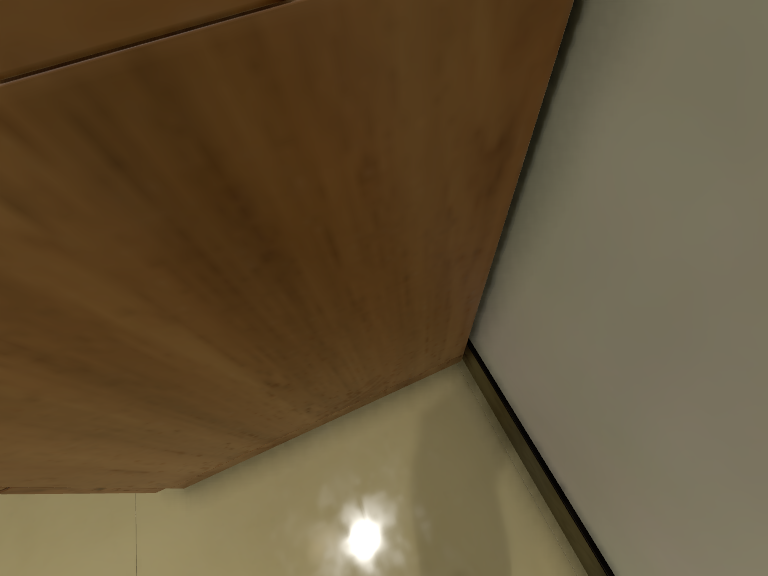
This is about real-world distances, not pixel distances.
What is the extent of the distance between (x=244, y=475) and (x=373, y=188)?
1.871 ft

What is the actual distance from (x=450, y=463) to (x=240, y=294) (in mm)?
469

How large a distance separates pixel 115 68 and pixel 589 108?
0.23 m

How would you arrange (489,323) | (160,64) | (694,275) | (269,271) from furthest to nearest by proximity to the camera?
1. (489,323)
2. (269,271)
3. (694,275)
4. (160,64)

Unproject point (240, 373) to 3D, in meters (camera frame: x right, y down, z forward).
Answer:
(-0.142, 0.085, 0.331)

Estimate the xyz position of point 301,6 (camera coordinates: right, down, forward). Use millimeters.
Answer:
(-31, -107, 127)

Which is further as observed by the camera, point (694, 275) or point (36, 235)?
point (694, 275)

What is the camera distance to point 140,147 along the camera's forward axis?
143 mm

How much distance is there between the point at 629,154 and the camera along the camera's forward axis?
185 mm

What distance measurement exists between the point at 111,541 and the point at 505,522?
24.51 inches

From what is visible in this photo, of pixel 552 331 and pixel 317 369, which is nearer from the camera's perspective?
pixel 552 331

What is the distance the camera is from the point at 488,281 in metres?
0.42

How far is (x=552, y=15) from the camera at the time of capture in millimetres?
169

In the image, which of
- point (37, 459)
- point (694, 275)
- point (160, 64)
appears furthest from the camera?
point (37, 459)

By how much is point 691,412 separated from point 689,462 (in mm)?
46

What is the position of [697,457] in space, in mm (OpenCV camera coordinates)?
(208, 112, 222)

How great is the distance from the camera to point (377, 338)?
1.303ft

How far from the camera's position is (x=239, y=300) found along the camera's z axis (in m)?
0.24

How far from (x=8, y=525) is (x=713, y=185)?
3.245ft

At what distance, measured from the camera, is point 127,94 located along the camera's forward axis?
0.13 m

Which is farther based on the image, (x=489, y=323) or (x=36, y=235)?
(x=489, y=323)

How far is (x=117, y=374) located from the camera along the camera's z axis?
25.6cm

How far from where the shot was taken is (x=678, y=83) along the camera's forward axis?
0.15m
